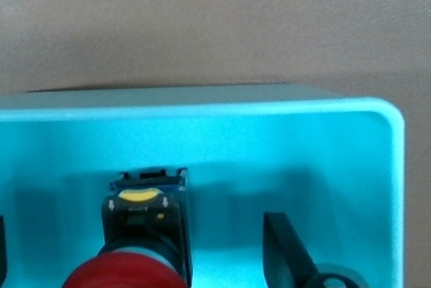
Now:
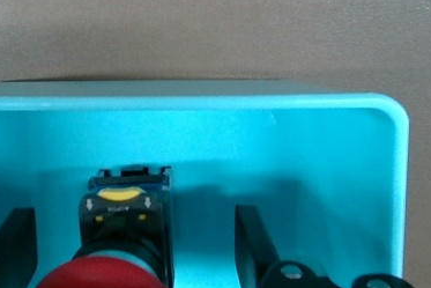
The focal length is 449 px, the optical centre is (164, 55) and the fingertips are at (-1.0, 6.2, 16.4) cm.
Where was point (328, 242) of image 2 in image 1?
[337, 235]
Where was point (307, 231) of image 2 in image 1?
[319, 226]
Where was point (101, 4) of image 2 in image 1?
[116, 16]
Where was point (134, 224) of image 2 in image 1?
[153, 223]
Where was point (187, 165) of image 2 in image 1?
[202, 167]
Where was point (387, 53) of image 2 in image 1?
[392, 55]
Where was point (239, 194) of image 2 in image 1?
[253, 192]
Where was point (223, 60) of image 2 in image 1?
[234, 66]
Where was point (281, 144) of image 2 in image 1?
[290, 145]
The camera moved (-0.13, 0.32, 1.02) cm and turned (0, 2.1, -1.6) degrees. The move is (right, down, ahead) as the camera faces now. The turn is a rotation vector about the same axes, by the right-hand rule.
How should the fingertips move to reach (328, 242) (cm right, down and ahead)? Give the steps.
Match in image 1: (337, 235)
Lens distortion: small
Without the rotation = (337, 235) rotated by (0, -2.1, 1.6) degrees = (313, 237)
Shift in x = 313 − 328 = -15 px
Pixels from centre = 313 − 164 = 149 px
Depth = (focal length × move right − pixels from centre × move ahead) ÷ shift = (449 × (-0.13) − 149 × 1.02) ÷ (-15) = (-58.37 − 151.98) ÷ (-15) = -210.35 ÷ (-15) = 14.0 cm
Right of the camera = (x − centre x) × depth ÷ focal length = (328 − 164) × 14.0 ÷ 449 = 5.1 cm
Down from the camera = (y − centre y) × depth ÷ focal length = (242 − 55) × 14.0 ÷ 449 = 5.8 cm
From the fingertips = (right, down, depth) − fingertips = (5.1, 5.8, 14.0) − (-1.0, 6.2, 16.4) = (6.1, -0.4, -2.4) cm
Would closing now pinch that exact spot? no
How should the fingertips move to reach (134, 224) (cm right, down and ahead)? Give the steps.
Match in image 1: (153, 223)
Lens distortion: small
Without the rotation = (153, 223) rotated by (0, -2.1, 1.6) degrees = (132, 223)
Shift in x = 132 − 134 = -2 px, too small to triangulate
Depth by eye ≈ 13.4 cm
Right of the camera = (x − centre x) × depth ÷ focal length = (134 − 164) × 13.4 ÷ 449 = -0.9 cm
Down from the camera = (y − centre y) × depth ÷ focal length = (224 − 55) × 13.4 ÷ 449 = 5.0 cm
From the fingertips = (right, down, depth) − fingertips = (-0.9, 5.0, 13.4) − (-1.0, 6.2, 16.4) = (0.1, -1.2, -3.0) cm
Would closing now pinch that exact spot? maybe
